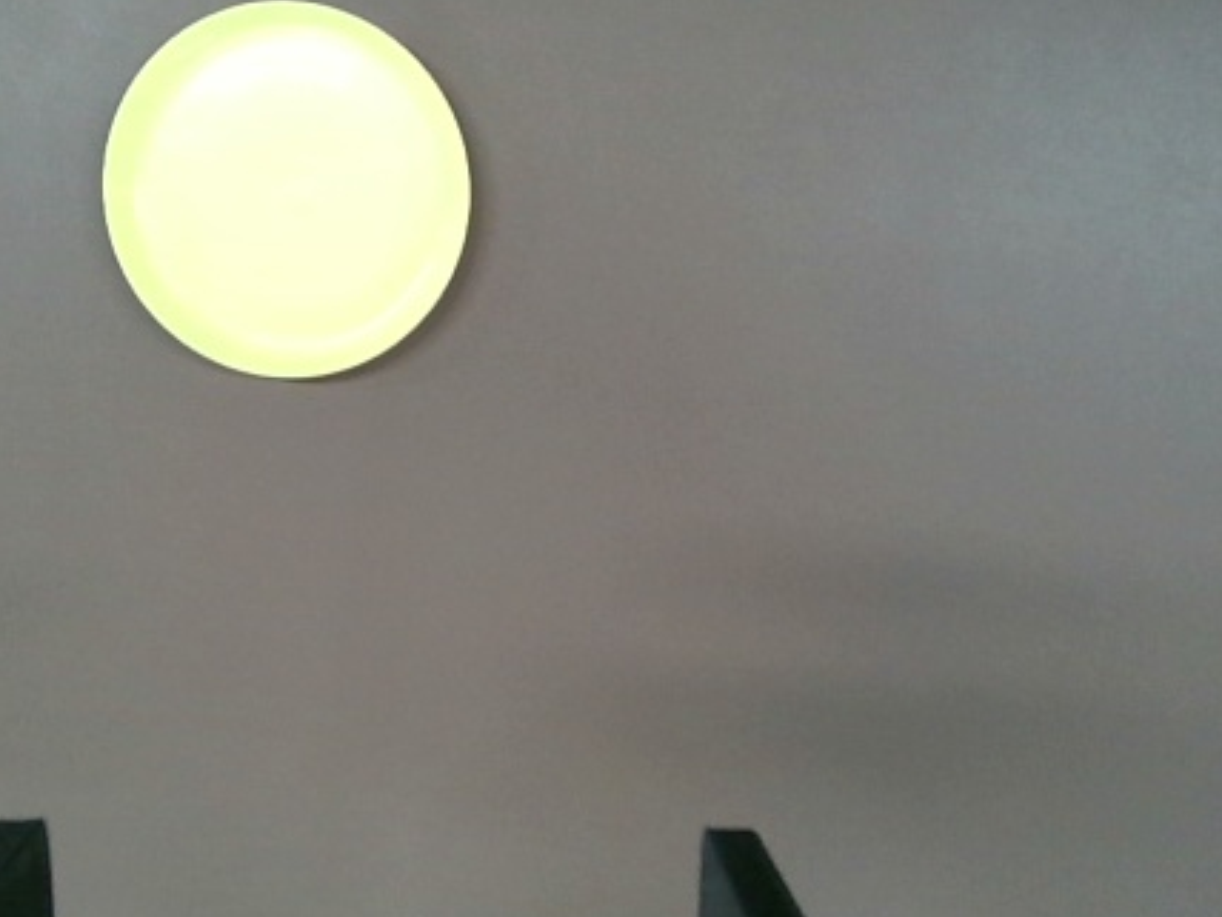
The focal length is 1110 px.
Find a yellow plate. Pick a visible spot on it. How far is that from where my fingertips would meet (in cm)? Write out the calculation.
Where the fingertips would meet: at (388, 855), depth ≈ 16.4 cm
Yellow plate: at (286, 155), depth ≈ 56.6 cm
Forward = object depth - fingertip depth = 56.6 - 16.4 = 40.2 cm
Right of the fingertips ≈ -7.8 cm
Down from the fingertips ≈ -21.2 cm
Straight-line distance = √(forward² + right² + down²) = √(40.2² + (-7.8)² + (-21.2)²) = 46.1 cm
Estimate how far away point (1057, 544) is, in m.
0.588
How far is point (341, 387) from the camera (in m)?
0.591
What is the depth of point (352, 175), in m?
0.566
